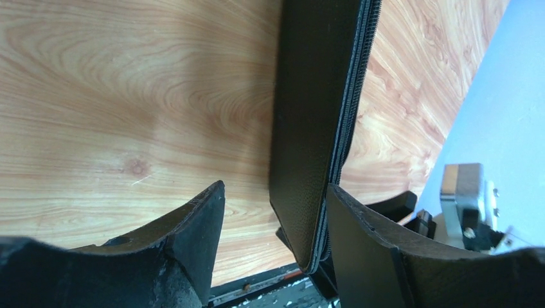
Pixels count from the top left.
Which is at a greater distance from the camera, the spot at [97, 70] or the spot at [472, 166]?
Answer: The spot at [472, 166].
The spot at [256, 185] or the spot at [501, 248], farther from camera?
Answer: The spot at [256, 185].
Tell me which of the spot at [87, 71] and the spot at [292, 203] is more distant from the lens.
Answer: The spot at [292, 203].
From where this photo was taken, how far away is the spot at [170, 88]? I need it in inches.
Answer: 6.6 inches.
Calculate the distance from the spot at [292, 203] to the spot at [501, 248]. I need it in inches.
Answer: 5.3 inches.
